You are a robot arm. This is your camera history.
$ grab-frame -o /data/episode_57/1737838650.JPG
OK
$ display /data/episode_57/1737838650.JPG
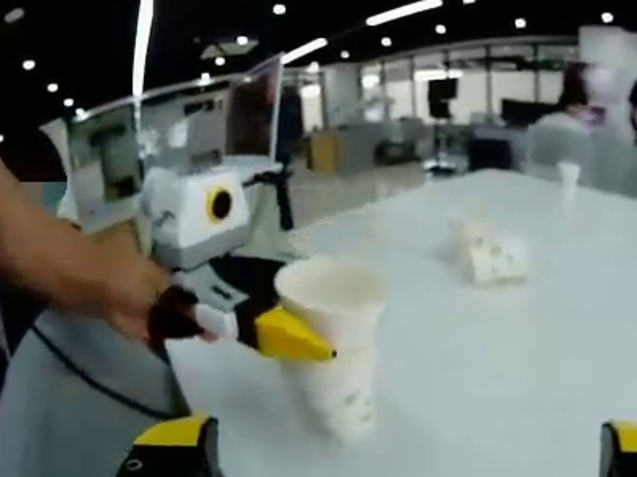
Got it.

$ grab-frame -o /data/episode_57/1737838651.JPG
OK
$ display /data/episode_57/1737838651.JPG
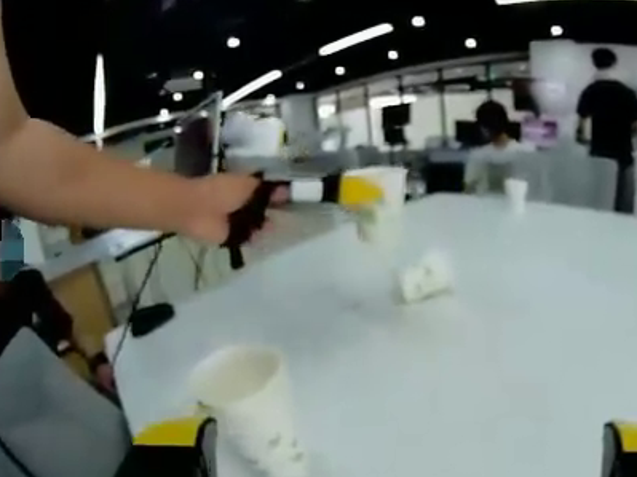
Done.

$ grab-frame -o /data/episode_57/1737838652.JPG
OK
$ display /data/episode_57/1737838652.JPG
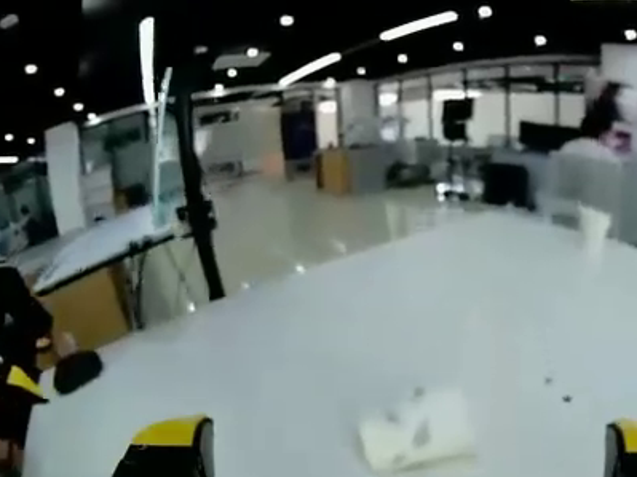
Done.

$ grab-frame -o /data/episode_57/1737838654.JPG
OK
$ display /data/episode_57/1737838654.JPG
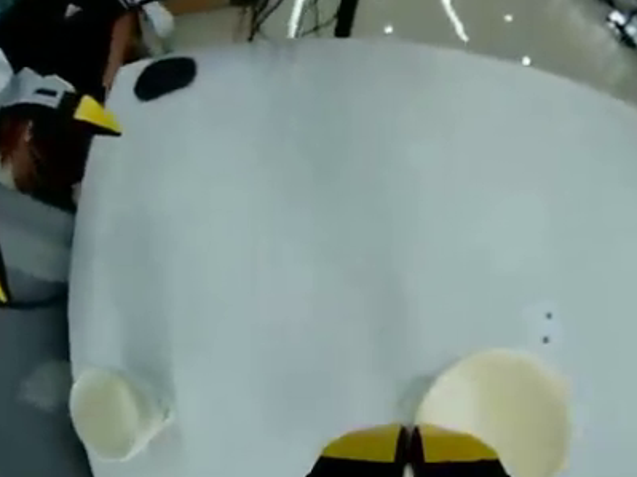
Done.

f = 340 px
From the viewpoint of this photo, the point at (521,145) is 1.4 ft away.
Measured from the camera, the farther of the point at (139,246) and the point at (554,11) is the point at (554,11).
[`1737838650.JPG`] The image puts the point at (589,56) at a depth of 10.3 ft.
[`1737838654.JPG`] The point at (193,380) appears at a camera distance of 1.0 ft.
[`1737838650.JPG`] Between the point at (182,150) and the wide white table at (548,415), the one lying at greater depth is the point at (182,150).
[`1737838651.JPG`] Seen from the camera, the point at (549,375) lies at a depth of 0.9 ft.
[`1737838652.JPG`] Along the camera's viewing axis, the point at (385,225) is 12.4 ft out.
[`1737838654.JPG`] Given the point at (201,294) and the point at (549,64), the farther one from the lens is the point at (549,64).
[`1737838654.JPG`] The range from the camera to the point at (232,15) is 4.9 ft.
